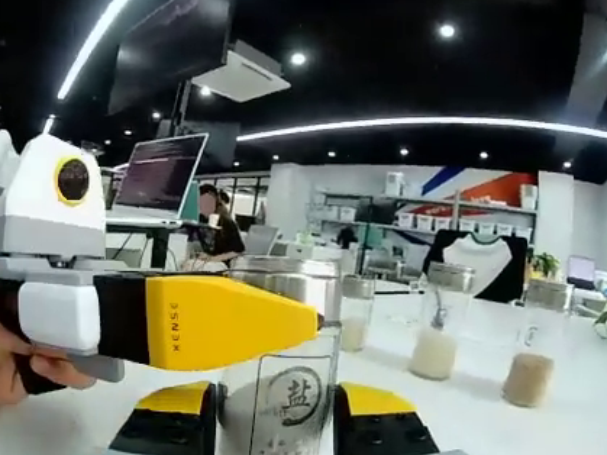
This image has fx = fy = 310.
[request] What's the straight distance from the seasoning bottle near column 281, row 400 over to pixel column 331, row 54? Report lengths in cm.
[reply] They're about 366 cm apart.
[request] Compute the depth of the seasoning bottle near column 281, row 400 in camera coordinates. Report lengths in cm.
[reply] Its depth is about 9 cm.
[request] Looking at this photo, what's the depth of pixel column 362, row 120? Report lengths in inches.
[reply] About 156 in from the camera.
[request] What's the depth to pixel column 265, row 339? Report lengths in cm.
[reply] It's roughly 8 cm from the lens.
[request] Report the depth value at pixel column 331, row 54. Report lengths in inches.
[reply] Pixel column 331, row 54 sits about 122 in away.
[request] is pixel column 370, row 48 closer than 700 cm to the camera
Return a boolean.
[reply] true
